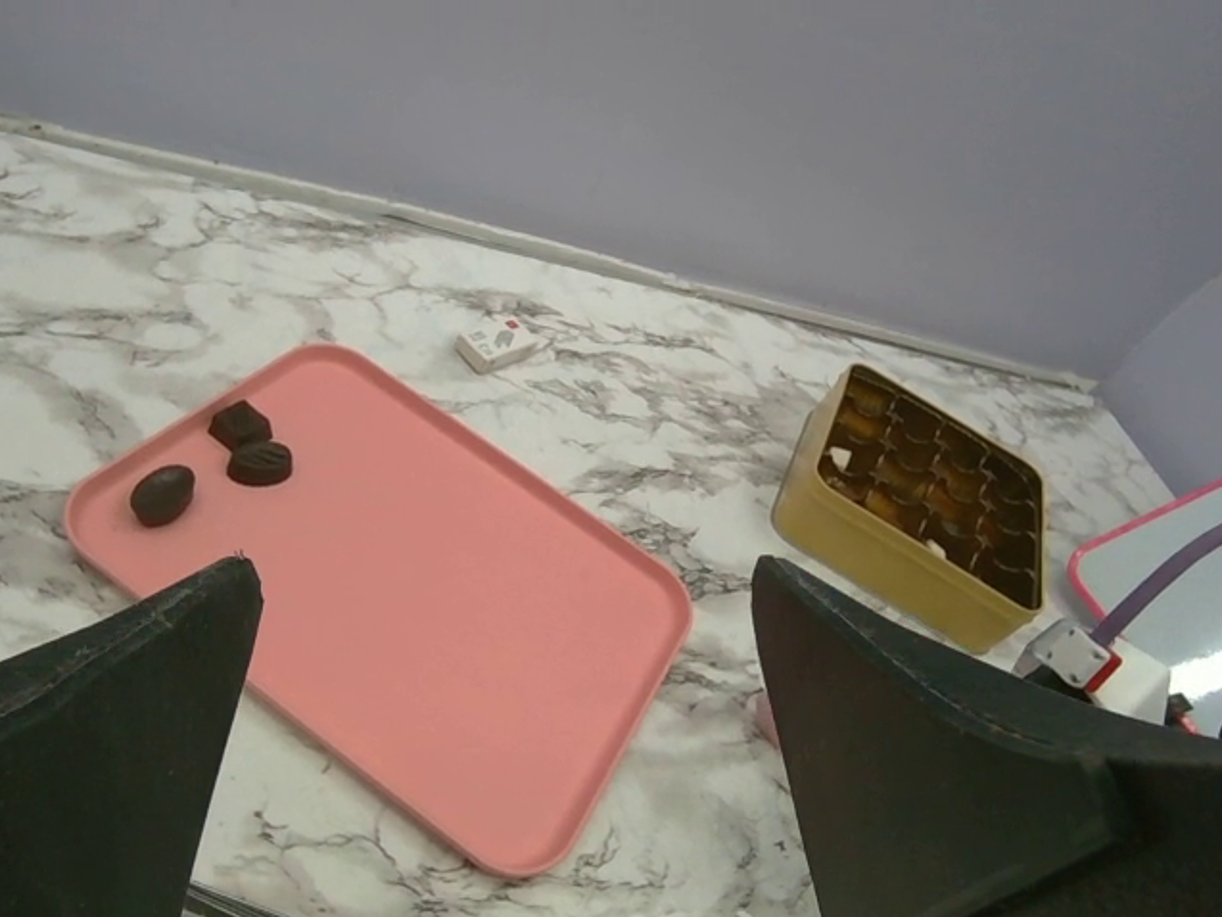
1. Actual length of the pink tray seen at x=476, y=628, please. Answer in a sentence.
From one end to the other, the pink tray seen at x=476, y=628 is roughly 31.0 cm.
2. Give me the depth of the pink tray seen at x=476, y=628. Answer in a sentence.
From the lens, the pink tray seen at x=476, y=628 is about 46.0 cm away.
